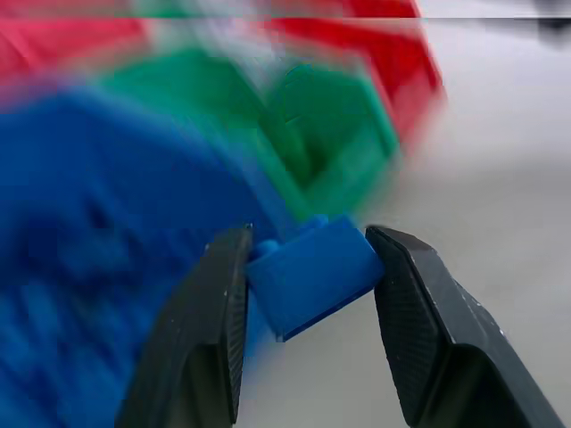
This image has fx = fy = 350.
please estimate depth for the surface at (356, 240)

8.9cm.

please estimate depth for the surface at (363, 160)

23.2cm.

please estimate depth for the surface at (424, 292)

6.6cm.

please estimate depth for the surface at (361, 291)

8.6cm.

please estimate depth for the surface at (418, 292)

6.6cm.

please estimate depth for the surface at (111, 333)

17.4cm.

